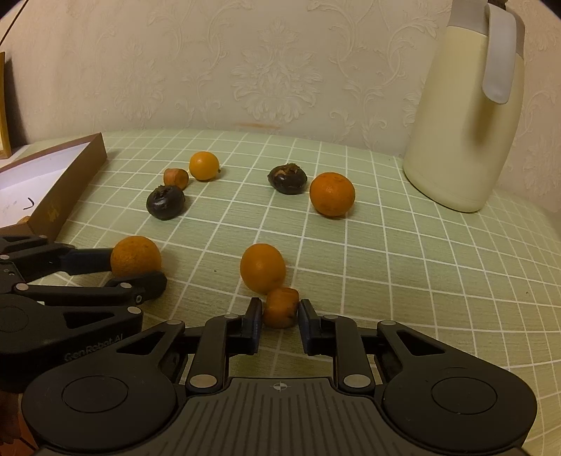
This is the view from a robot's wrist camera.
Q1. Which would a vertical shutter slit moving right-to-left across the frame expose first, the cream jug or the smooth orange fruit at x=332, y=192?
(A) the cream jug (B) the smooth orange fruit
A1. (A) the cream jug

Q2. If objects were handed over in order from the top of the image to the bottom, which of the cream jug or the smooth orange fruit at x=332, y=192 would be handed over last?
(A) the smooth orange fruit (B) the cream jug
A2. (A) the smooth orange fruit

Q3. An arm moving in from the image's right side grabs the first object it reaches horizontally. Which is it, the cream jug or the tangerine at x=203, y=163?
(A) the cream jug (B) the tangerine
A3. (A) the cream jug

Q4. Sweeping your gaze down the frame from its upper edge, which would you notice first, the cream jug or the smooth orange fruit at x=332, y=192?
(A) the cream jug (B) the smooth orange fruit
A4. (A) the cream jug

